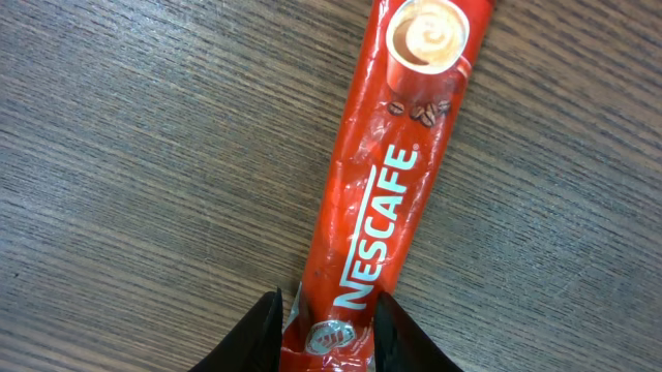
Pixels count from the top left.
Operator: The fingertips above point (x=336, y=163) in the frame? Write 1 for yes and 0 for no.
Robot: 0
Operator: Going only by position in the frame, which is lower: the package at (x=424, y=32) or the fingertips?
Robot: the fingertips
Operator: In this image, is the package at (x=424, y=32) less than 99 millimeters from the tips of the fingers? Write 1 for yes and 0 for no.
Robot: 1
